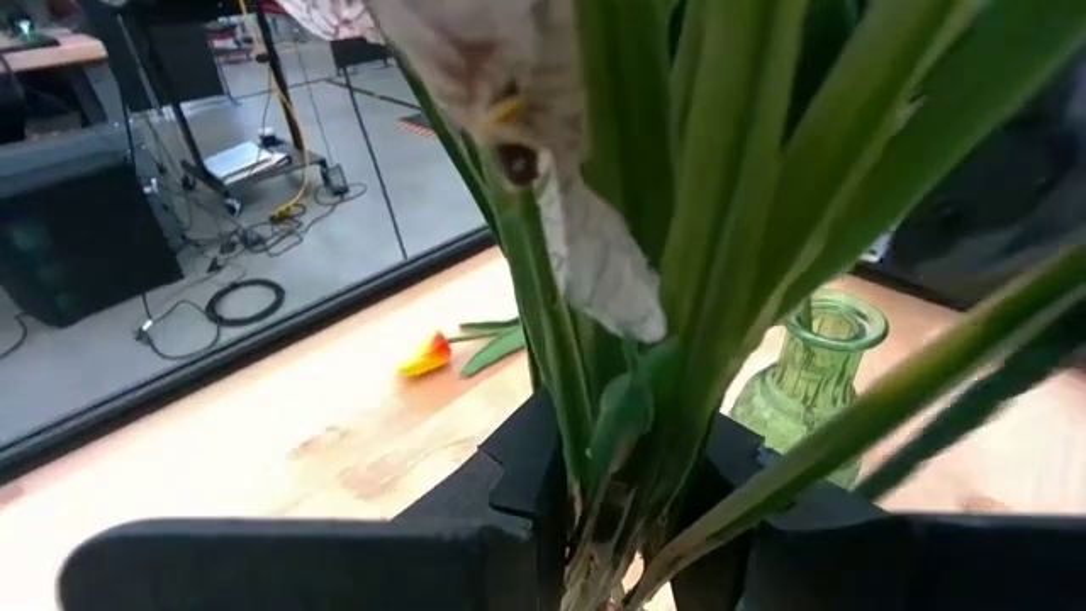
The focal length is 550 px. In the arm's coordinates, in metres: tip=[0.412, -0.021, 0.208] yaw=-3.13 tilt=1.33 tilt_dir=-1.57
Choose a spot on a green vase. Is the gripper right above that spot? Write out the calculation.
Green vase: at (793, 396)
Going straight down, the gripper lands: below the picture
Gap right in the picture: about 0.124 m
Gap up in the picture: about 0.138 m
Picture right, in the arm's axes = (cos(yaw), sin(yaw)) = (cos(-3.13), sin(-3.13)) = (-1.000, -0.012)
Picture up, in the arm's axes = (-sin(yaw), cos(yaw)) = (0.012, -1.000)
Move = gap right * picture right + gap up * picture up = 0.124 * (-1.000, -0.012) + 0.138 * (0.012, -1.000) = (-0.122, -0.139) m
New position = tip + move = (0.412, -0.021) + (-0.122, -0.139) = (0.290, -0.160) m
Length of the move = sqrt((-0.122)^2 + (-0.139)^2) = 0.185 m
Lined up (within 0.02 m)? 0.185 >= 0.02, so no
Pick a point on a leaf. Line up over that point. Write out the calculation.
Leaf: at (506, 345)
Going straight down, the gripper lands: below the picture
Gap right in the picture: about -0.041 m
Gap up in the picture: about 0.291 m
Picture right, in the arm's axes = (cos(yaw), sin(yaw)) = (cos(-3.13), sin(-3.13)) = (-1.000, -0.012)
Picture up, in the arm's axes = (-sin(yaw), cos(yaw)) = (0.012, -1.000)
Move = gap right * picture right + gap up * picture up = -0.041 * (-1.000, -0.012) + 0.291 * (0.012, -1.000) = (0.044, -0.291) m
New position = tip + move = (0.412, -0.021) + (0.044, -0.291) = (0.456, -0.312) m
Length of the move = sqrt(0.044^2 + (-0.291)^2) = 0.294 m
Lined up before the move (within 0.02 m)? 0.294 >= 0.02, so no
